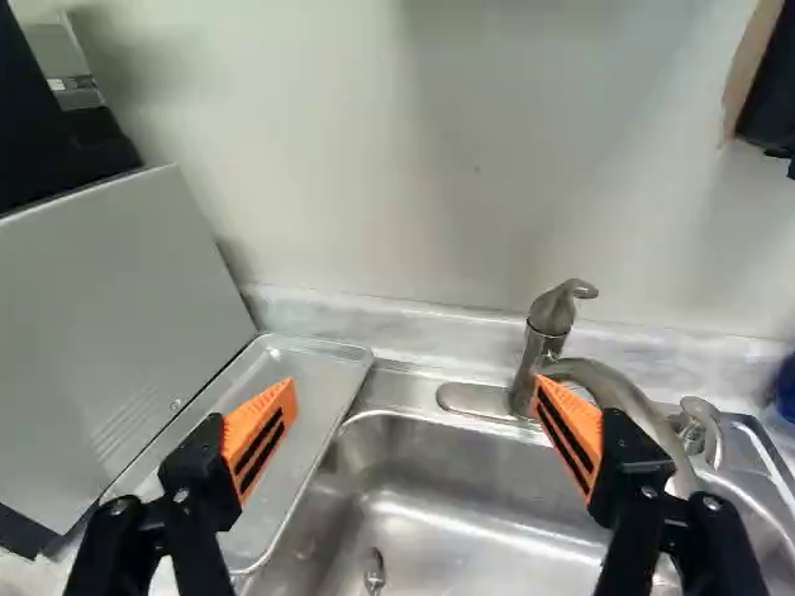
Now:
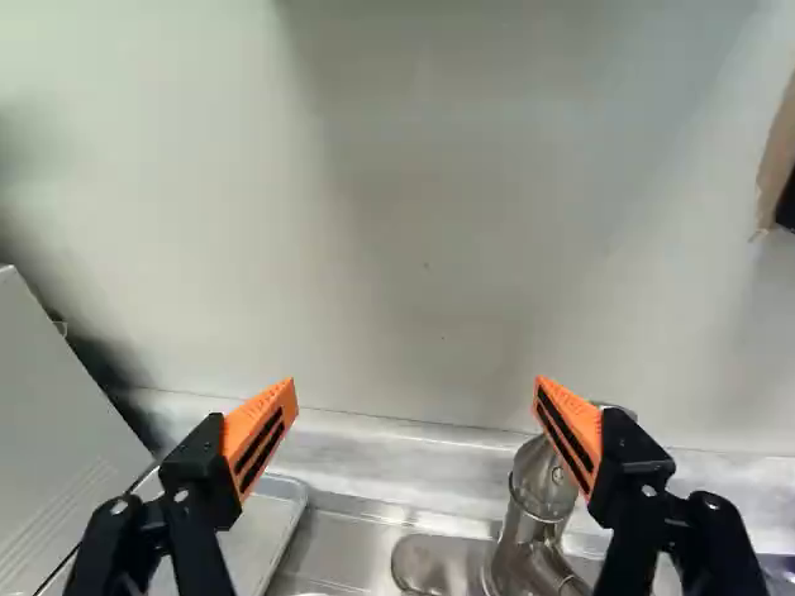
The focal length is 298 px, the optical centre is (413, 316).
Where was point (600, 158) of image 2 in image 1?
[608, 86]
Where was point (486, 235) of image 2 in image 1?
[523, 146]
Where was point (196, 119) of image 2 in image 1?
[321, 57]
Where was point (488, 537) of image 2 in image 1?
[505, 385]
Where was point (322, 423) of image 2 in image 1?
[385, 306]
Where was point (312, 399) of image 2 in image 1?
[374, 288]
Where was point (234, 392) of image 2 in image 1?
[317, 285]
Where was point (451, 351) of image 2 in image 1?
[489, 243]
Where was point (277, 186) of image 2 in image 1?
[374, 109]
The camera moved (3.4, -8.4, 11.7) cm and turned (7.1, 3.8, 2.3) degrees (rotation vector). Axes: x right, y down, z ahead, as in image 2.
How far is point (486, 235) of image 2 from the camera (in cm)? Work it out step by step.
In image 1: (523, 146)
Lens distortion: small
With the camera's turn undone = (523, 146) rotated by (-7.1, -3.8, -2.3) degrees = (490, 191)
Disparity in y = 191 - 235 = -44 px
Pixels from centre = 191 - 316 = -125 px
Depth = (focal length * move down - pixels from centre * move ahead) / disparity = (298 * (-8.4) - (-125) * 11.7) / (-44) = (-2503.2 - (-1462.5)) / (-44) = -1040.7 / (-44) = 23.7 cm
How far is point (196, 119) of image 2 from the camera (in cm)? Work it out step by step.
In image 1: (321, 57)
Lens distortion: small
With the camera's turn undone = (321, 57) rotated by (-7.1, -3.8, -2.3) degrees = (299, 115)
Disparity in x = 299 - 196 = 103 px
Pixels from centre = 299 - 413 = -114 px
Depth = (focal length * move right - pixels from centre * move ahead) / disparity = (298 * 3.4 - (-114) * 11.7) / 103 = (1013.2 - (-1333.8)) / 103 = 2347 / 103 = 22.8 cm
